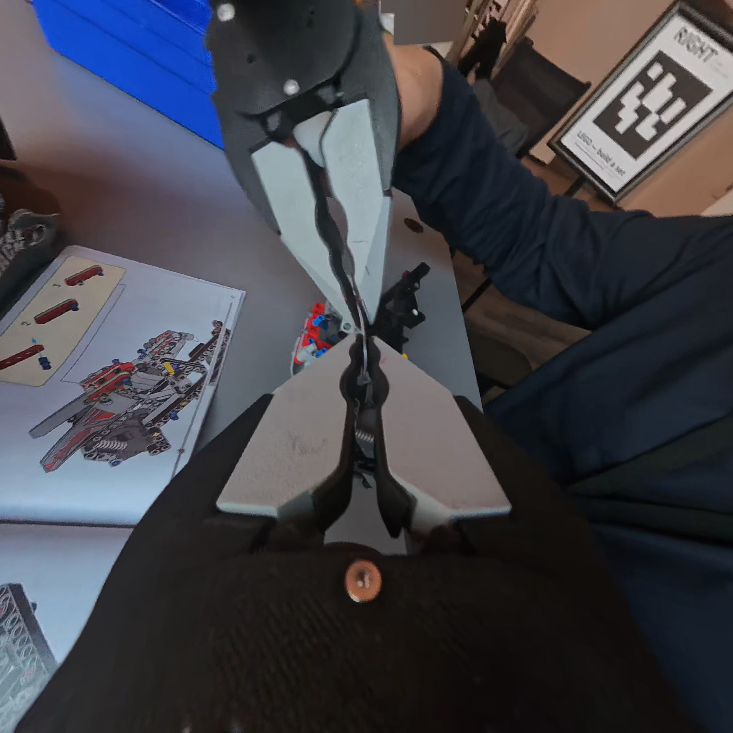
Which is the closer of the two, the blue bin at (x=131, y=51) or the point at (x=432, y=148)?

The point at (x=432, y=148)

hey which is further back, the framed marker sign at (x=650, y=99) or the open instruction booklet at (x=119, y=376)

The framed marker sign

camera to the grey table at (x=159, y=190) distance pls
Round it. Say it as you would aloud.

Thirty-one centimetres

